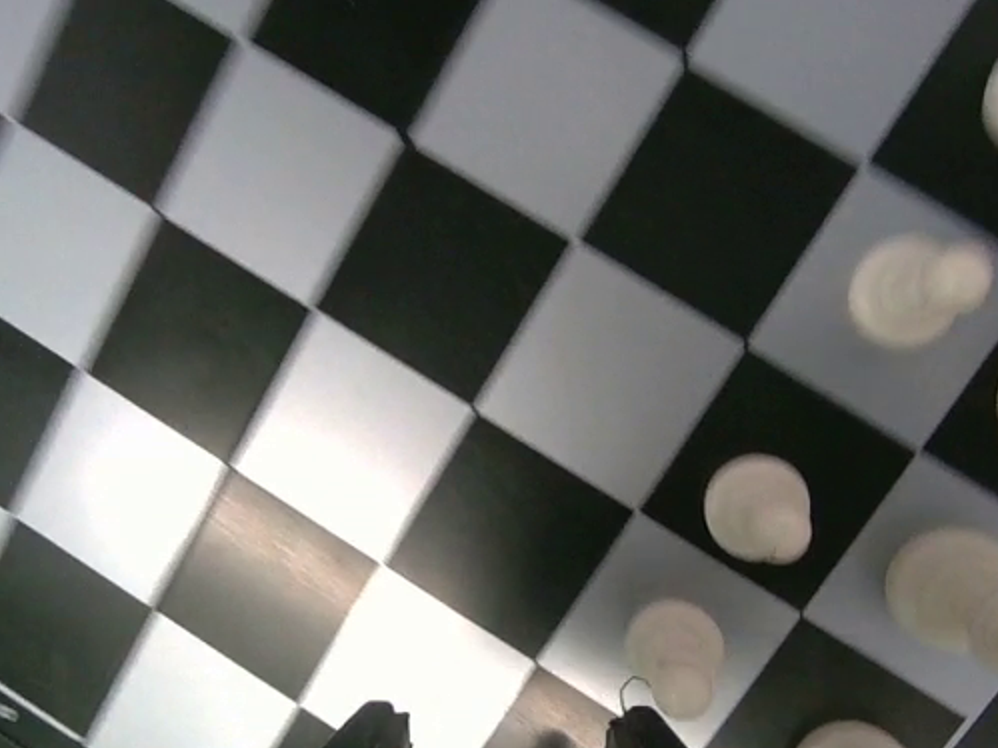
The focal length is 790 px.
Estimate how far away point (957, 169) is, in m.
0.116
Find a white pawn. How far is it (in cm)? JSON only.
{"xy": [915, 283], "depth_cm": 10.4}
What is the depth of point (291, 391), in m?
0.135
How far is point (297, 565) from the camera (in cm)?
13.9
